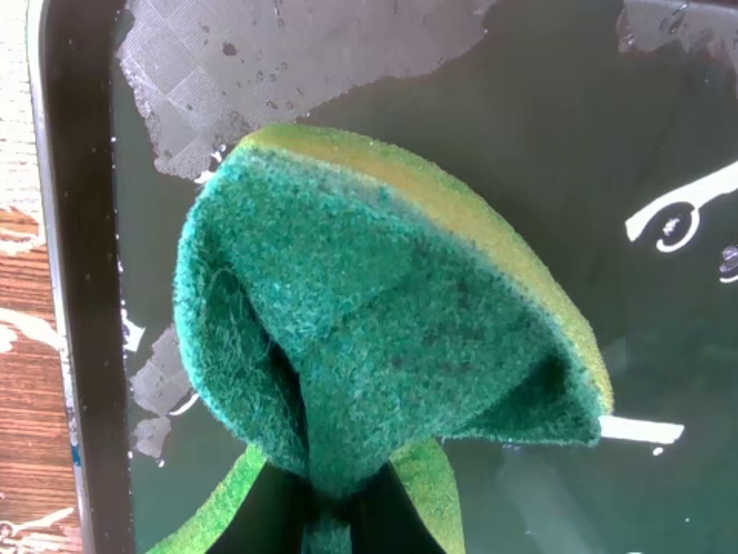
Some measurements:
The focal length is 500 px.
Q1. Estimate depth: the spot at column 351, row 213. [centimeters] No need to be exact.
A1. 7

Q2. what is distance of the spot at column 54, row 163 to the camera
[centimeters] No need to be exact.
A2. 12

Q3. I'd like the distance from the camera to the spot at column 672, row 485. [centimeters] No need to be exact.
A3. 20

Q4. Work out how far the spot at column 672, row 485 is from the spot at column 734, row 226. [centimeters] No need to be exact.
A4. 11

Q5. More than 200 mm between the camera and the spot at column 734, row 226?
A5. no

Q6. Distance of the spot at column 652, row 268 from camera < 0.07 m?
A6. no

